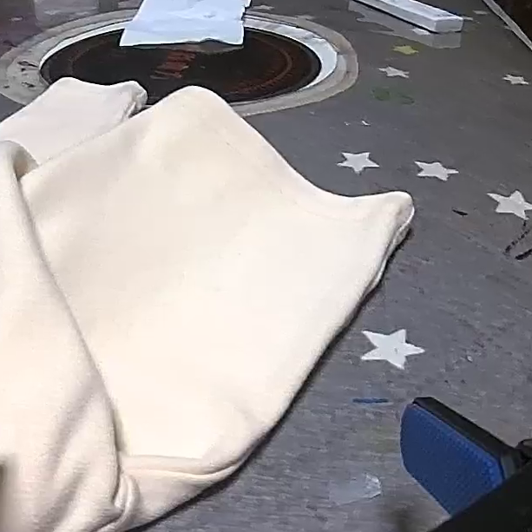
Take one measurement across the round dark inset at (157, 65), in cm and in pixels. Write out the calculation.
Real size ≈ 23.8 cm
Edge pixels: (41, 66), (321, 64)
Apparent size = √((321 - 41)² + (66 - 64)²) = 280 px
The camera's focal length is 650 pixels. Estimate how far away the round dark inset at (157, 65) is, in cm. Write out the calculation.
Depth = focal length · real size / apparent size = 650 · 23.8 / 280 = 55.2 cm
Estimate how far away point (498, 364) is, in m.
0.226
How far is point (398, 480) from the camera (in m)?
0.187
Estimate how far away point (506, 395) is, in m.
0.213
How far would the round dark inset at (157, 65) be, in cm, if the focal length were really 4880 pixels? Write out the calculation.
Depth = focal length · real size / apparent size = 4880 · 23.8 / 280 = 414.8 cm
